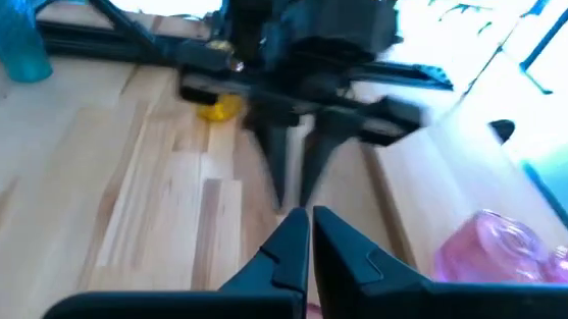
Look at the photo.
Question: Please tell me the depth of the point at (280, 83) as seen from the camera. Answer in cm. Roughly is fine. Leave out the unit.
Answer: 23

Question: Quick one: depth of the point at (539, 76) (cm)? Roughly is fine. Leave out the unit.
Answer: 277

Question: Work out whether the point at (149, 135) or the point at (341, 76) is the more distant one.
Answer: point at (149, 135)

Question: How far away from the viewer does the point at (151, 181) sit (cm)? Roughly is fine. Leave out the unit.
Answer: 37

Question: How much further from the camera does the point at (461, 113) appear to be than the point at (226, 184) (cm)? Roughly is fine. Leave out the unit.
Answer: 12

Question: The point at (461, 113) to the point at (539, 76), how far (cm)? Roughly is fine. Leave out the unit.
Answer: 299

